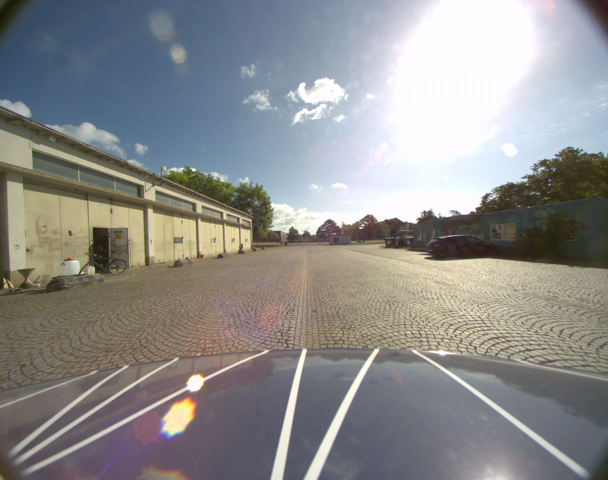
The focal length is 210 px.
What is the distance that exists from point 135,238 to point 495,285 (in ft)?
55.0

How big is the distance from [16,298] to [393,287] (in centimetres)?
1118

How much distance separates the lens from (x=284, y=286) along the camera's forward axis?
757 centimetres

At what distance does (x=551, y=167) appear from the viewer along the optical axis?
105 ft

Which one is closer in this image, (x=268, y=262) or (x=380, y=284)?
(x=380, y=284)

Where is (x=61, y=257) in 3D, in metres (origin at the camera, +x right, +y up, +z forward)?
(-9.63, -0.59, 8.44)

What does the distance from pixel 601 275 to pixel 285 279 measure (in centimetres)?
1116

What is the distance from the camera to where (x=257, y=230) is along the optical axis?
39.9 m

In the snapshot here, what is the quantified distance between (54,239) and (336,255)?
1750cm

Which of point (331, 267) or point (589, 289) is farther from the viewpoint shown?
point (331, 267)

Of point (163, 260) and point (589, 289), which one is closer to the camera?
point (589, 289)

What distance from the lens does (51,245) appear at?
8089 mm

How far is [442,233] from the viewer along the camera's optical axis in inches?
820

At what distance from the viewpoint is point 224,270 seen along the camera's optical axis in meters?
11.7

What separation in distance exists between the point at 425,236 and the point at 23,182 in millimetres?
28273

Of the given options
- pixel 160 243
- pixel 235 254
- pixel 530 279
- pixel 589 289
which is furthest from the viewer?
pixel 235 254

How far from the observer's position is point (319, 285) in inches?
302

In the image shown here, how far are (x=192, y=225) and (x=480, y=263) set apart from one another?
66.2 ft

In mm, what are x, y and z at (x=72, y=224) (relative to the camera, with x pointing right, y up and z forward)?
(-9652, 750, 8868)

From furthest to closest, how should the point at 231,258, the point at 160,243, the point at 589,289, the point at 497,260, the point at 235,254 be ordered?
the point at 235,254 → the point at 231,258 → the point at 160,243 → the point at 497,260 → the point at 589,289

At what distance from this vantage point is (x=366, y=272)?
982 centimetres

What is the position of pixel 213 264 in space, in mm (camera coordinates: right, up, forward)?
(-6210, -1504, 14415)

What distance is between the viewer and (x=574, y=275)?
24.6ft
